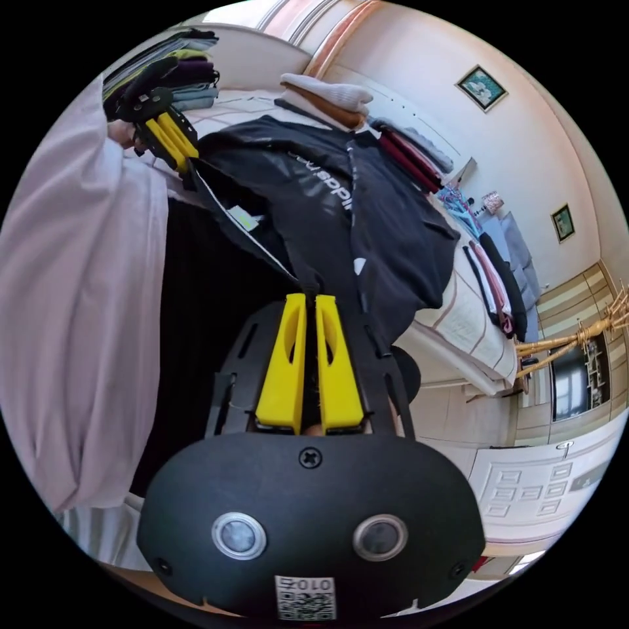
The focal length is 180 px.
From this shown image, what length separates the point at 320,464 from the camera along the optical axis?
1.72 inches

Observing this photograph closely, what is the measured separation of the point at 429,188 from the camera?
1.634 ft

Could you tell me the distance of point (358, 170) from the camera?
0.958 feet

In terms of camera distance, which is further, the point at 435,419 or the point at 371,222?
the point at 435,419

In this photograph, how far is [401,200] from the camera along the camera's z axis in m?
0.326

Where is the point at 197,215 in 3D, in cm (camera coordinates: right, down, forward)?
(-13.7, -12.1, 16.8)

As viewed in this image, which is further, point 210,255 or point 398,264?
point 398,264

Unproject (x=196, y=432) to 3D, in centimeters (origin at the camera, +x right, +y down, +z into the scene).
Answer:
(-10.4, 9.9, 12.4)

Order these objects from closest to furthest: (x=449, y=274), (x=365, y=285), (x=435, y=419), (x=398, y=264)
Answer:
1. (x=365, y=285)
2. (x=398, y=264)
3. (x=449, y=274)
4. (x=435, y=419)

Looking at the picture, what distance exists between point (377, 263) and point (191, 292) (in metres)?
0.230

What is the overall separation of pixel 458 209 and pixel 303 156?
97.7 cm

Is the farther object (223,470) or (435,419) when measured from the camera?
(435,419)

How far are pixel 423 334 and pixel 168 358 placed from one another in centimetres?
46.6

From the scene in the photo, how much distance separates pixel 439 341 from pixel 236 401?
0.478 m

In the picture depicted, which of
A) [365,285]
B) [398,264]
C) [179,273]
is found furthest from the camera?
[398,264]

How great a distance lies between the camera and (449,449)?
35.77 inches

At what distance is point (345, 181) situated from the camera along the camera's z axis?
0.276 meters

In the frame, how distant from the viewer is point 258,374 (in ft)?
0.238

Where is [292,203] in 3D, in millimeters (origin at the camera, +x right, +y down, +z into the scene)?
(-33, -170, 237)

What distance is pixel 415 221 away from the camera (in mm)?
313

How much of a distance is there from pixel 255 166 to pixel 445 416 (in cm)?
155.2

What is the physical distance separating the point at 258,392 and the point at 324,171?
0.357 m

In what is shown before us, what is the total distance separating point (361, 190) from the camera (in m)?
0.274
